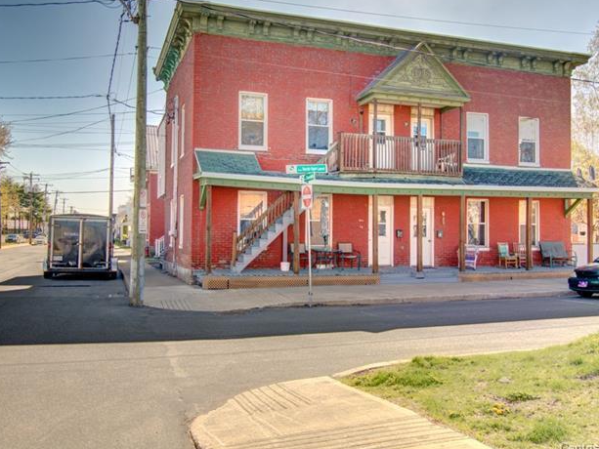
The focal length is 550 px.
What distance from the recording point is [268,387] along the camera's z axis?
6.37m

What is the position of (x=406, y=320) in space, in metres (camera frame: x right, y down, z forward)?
(2.25, 2.03, 11.52)

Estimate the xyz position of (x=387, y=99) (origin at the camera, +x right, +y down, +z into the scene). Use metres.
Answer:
(3.12, -4.46, 19.31)

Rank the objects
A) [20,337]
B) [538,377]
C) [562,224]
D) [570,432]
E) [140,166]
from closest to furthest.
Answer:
[570,432], [538,377], [20,337], [140,166], [562,224]

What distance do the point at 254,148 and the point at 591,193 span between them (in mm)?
13339

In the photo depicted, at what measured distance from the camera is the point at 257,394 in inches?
238

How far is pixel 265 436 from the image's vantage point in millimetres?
4739

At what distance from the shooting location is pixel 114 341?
30.1 feet

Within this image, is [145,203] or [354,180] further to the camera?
[354,180]

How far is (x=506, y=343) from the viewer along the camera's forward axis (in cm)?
904

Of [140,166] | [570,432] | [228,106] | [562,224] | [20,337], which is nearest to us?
[570,432]

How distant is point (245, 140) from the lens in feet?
62.1

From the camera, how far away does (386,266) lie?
66.5 feet

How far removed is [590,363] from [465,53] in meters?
17.9

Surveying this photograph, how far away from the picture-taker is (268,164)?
1894 cm

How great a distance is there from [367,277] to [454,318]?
5931mm

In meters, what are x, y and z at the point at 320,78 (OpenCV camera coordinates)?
(0.77, -5.25, 19.57)

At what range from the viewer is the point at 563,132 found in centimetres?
2320

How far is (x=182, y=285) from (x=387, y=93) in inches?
377

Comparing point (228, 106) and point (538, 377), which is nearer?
point (538, 377)

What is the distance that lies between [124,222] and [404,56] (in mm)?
62409

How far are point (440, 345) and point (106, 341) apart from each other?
18.2 ft
